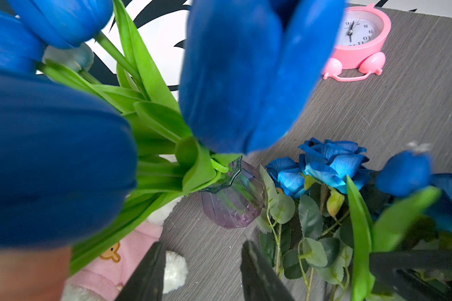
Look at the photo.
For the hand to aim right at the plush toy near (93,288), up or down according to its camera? From the wrist cam's viewpoint, getting the tool on the plush toy near (93,288) means going down.
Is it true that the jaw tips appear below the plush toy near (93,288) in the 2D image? No.
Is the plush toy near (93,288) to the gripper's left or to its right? To bring the tool in line with the plush toy near (93,288), nudge it left.
